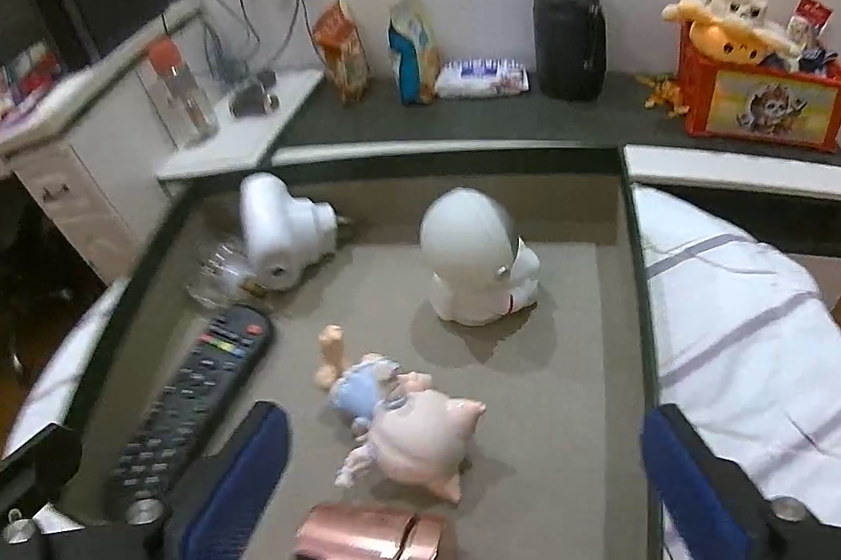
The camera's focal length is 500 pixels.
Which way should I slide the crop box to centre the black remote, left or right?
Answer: left
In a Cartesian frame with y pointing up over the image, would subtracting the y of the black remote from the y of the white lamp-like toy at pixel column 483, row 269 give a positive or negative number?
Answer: positive
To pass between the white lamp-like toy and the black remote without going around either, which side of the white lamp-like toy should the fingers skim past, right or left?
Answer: left
